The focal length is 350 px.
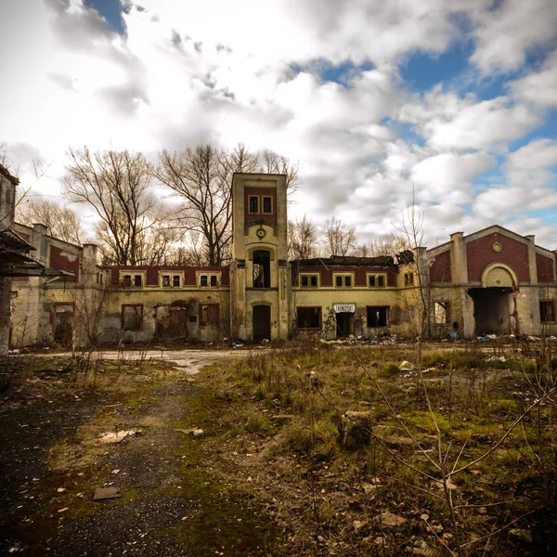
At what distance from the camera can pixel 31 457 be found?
5.08 m

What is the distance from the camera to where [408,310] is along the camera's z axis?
89.6 feet

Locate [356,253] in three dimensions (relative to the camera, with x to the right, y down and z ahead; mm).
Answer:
(10214, -3242, 46594)

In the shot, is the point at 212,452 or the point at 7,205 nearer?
the point at 212,452

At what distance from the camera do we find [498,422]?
19.2 feet

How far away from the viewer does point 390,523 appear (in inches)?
135

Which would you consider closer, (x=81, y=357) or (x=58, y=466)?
(x=58, y=466)

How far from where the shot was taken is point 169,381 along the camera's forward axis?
428 inches

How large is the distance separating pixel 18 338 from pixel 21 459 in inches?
855

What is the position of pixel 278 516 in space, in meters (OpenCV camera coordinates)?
(0.00, 2.49, 3.70)

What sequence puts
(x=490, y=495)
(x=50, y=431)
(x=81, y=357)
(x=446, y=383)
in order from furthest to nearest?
(x=81, y=357) > (x=446, y=383) > (x=50, y=431) > (x=490, y=495)

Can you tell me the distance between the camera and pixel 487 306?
1173 inches

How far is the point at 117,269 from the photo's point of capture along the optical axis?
86.7 ft

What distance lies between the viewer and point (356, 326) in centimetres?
2795

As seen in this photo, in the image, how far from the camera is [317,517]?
3.62 metres

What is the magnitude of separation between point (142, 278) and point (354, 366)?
1978 cm

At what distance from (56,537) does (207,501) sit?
145 centimetres

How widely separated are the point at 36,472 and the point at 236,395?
16.0ft

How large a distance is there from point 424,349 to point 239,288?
13.0 metres

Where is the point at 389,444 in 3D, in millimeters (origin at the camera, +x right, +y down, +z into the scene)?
(1605, 2398, 5117)

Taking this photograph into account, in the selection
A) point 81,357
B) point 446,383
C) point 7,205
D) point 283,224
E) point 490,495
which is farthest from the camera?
point 283,224

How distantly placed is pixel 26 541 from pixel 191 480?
174 centimetres

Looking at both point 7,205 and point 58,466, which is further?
point 7,205
